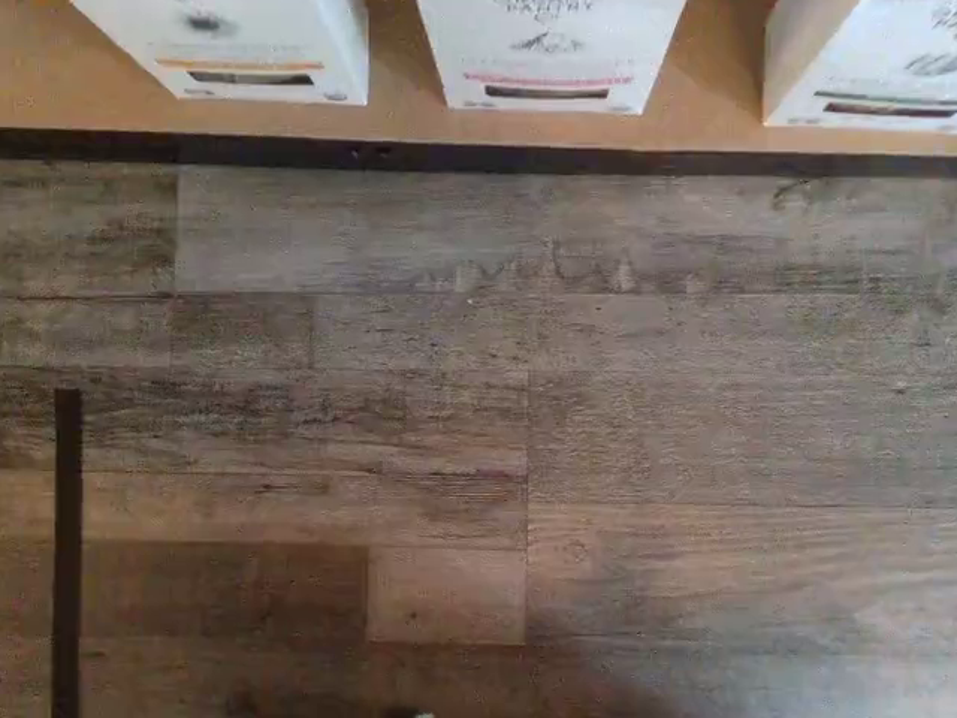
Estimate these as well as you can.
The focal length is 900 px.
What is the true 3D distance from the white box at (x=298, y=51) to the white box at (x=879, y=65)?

295 millimetres.

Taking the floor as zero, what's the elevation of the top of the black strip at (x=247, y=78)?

113 millimetres.

